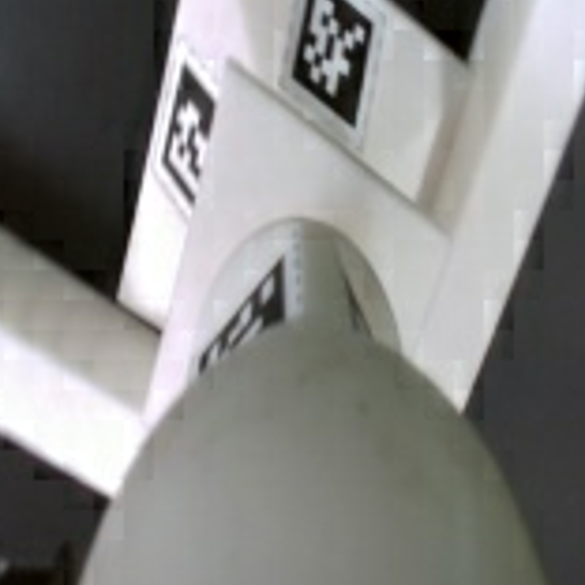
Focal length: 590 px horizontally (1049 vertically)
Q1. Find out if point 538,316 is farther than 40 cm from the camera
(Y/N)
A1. N

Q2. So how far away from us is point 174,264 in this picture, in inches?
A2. 7.6 in

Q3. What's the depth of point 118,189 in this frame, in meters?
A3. 0.198 m

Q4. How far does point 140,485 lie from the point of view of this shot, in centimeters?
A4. 6.8 cm

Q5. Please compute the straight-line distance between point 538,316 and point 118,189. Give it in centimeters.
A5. 15.1 cm

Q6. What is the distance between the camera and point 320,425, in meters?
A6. 0.063 m

